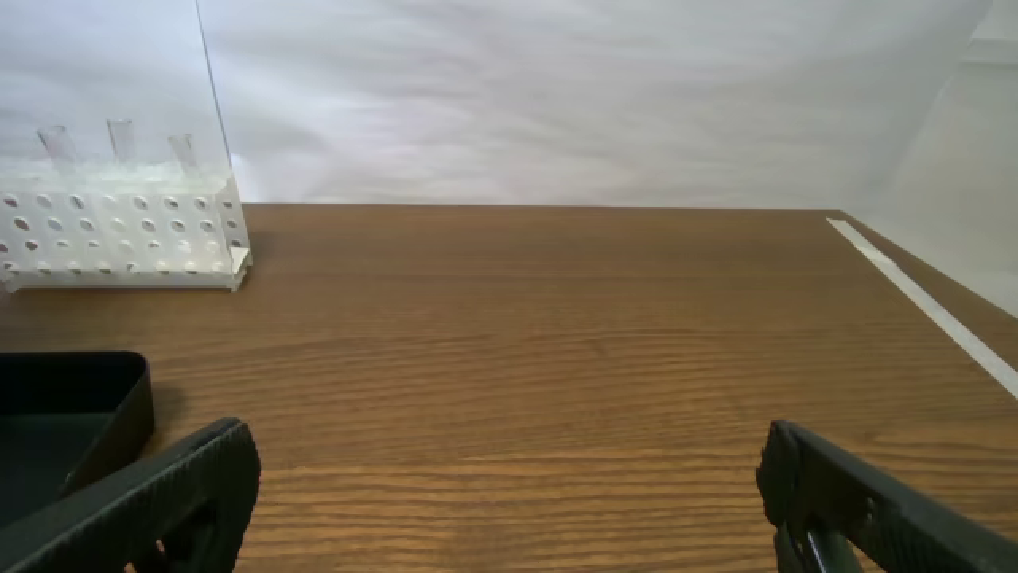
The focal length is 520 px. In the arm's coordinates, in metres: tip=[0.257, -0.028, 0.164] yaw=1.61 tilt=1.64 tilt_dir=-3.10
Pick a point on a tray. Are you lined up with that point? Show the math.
Tray: pixel (75, 395)
Where the gripper would land if lowered straight down: below the picture
Offset right in the picture ≈ -0.260 m
Offset up in the picture ≈ 0.145 m
Picture right, in the arm's axes = (cos(yaw), sin(yaw)) = (cos(1.61), sin(1.61)) = (-0.039, 0.999)
Picture up, in the arm's axes = (-sin(yaw), cos(yaw)) = (-0.999, -0.039)
Move = offset right × picture right + offset up × picture up = -0.260 × (-0.039, 0.999) + 0.145 × (-0.999, -0.039) = (-0.135, -0.265) m
Goal = tip + move = (0.257, -0.028) + (-0.135, -0.265) = (0.122, -0.293) m
Distance to move = √((-0.135)² + (-0.265)²) = 0.297 m
Lined up (within 0.02 m)? 0.297 ≥ 0.02, so no
